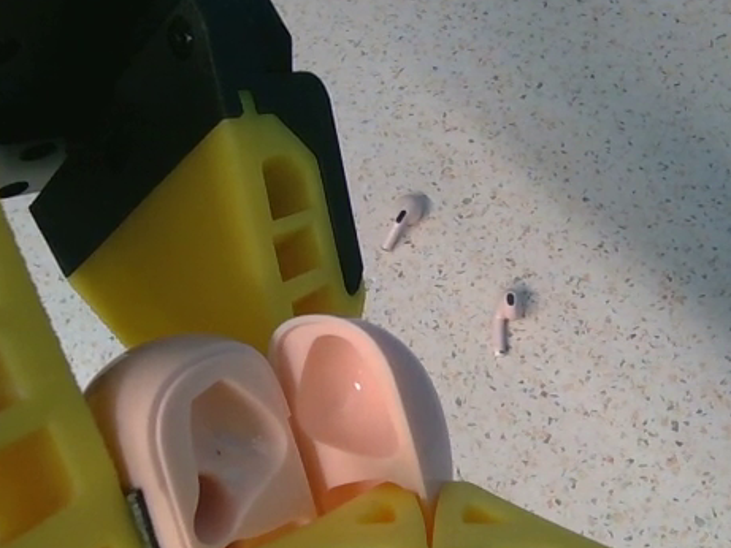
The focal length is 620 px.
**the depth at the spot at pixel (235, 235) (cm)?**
About 10.0 cm from the camera.

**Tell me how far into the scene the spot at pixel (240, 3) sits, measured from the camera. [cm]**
Roughly 10.3 cm.

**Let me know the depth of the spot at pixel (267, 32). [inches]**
4.2 in from the camera.

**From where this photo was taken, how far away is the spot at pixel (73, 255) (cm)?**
Estimated at 12.6 cm.

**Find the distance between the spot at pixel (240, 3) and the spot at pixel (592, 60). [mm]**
Best guess: 300 mm.

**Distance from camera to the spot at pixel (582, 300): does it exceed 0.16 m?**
Yes

